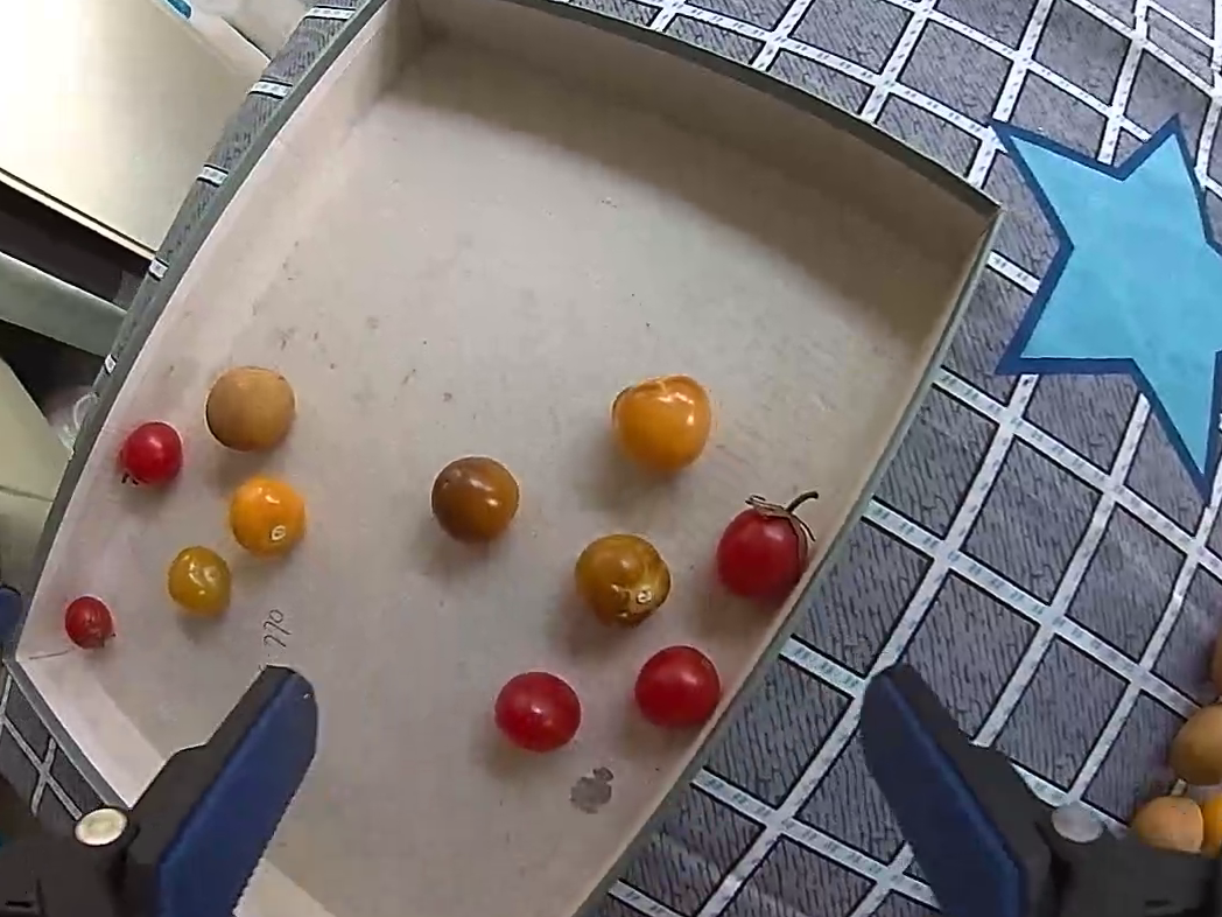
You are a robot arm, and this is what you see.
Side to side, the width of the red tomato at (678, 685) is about 2.1 centimetres.
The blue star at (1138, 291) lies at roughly 17.3 centimetres from the camera.
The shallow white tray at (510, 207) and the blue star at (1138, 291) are 20.5 centimetres apart.
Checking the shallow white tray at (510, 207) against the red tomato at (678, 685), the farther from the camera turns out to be the shallow white tray.
